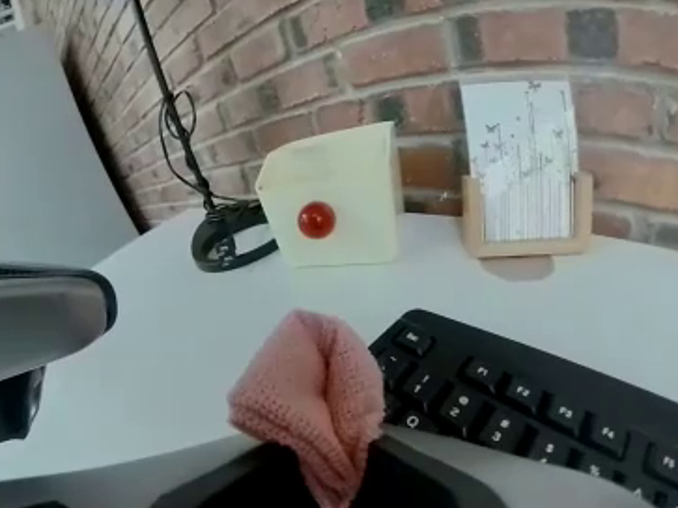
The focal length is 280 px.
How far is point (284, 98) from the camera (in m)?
0.33
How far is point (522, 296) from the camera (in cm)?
17.3
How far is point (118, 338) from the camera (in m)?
0.25
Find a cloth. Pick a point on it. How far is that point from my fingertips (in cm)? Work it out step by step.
Where the fingertips would meet: pixel (317, 416), depth ≈ 10.7 cm
Cloth: pixel (309, 393), depth ≈ 9.1 cm
Ahead = object depth − fingertip depth = 9.1 − 10.7 = -1.6 cm
Right of the fingertips ≈ -0.2 cm
Down from the fingertips ≈ -1.6 cm
Straight-line distance = √(ahead² + right² + down²) = √((-1.6)² + (-0.2)² + (-1.6)²) = 2.3 cm
